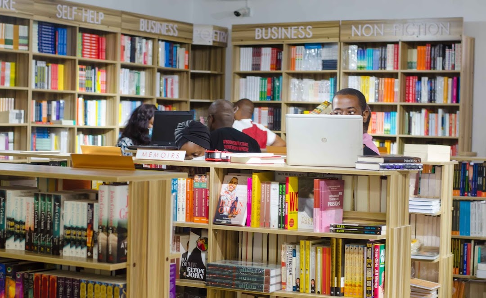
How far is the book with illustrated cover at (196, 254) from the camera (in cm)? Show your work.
Edge pixels: (199, 228), (194, 280)
True size ≈ 30.7 cm
Size in pixels = √((199 - 194)² + (280 - 228)²) = 52 px
Focal length ≈ 660 px
Distance from the camera = focal length · true size / size in pixels = 660 · 30.7 / 52 = 389.7 cm
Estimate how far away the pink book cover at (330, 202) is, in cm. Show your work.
Edge pixels: (329, 179), (329, 231)
True size ≈ 28.1 cm
Size in pixels = 231 - 179 = 52 px
Distance from the camera = focal length · true size / size in pixels = 660 · 28.1 / 52 = 356.7 cm
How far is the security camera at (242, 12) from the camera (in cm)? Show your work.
Edge pixels: (232, 13), (250, 12)
True size ≈ 22.9 cm
Size in pixels = √((250 - 232)² + (13 - 12)²) = 18 px
Distance from the camera = focal length · true size / size in pixels = 660 · 22.9 / 18 = 839.7 cm
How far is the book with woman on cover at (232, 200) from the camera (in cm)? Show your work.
Edge pixels: (234, 175), (229, 225)
True size ≈ 29.1 cm
Size in pixels = √((234 - 229)² + (225 - 175)²) = 50 px
Distance from the camera = focal length · true size / size in pixels = 660 · 29.1 / 50 = 384.1 cm
